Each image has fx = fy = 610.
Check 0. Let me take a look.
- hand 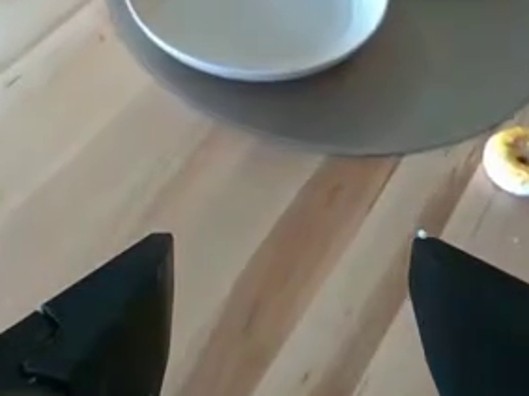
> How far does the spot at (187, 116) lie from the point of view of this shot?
416 mm
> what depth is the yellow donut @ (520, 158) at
410 mm
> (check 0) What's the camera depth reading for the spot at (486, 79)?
454 mm
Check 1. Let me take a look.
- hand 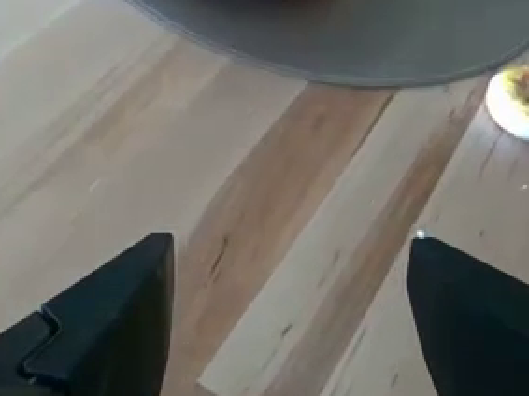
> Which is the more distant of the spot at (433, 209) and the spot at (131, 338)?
The spot at (433, 209)
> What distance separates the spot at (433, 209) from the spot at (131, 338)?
259 mm
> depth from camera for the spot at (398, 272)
293 mm
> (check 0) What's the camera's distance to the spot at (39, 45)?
439 mm
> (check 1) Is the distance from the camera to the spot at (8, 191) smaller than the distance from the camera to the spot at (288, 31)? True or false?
True
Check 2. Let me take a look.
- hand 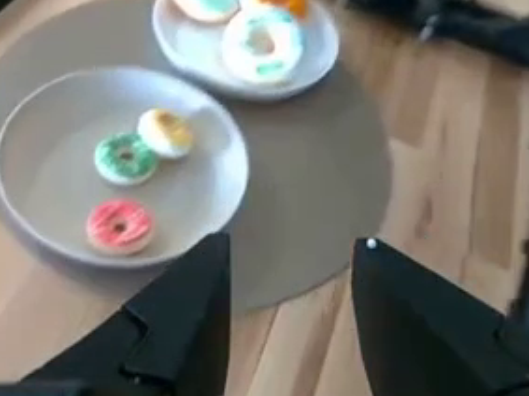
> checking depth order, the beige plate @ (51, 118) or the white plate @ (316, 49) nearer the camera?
The beige plate
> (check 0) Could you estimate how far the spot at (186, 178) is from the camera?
393 mm
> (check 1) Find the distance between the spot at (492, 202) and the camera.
325 mm
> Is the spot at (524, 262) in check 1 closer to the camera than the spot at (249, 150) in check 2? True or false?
True
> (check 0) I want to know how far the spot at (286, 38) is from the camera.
450 mm
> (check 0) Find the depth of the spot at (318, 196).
393 mm
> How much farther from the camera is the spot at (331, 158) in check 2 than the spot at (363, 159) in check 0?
167 mm
